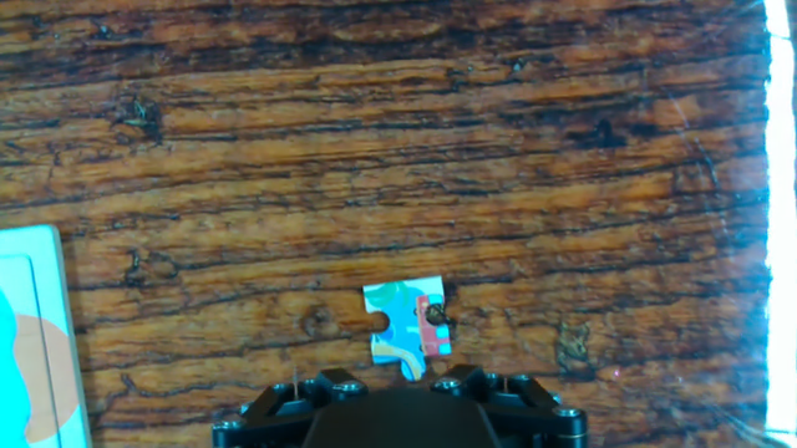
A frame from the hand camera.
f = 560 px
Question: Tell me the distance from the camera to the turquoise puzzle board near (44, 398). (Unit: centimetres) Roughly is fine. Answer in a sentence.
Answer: The z-distance from the camera to the turquoise puzzle board near (44, 398) is 29 centimeters.

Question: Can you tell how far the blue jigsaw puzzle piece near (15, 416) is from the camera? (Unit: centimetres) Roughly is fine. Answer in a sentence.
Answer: The scene depth at the blue jigsaw puzzle piece near (15, 416) is 29 centimeters.

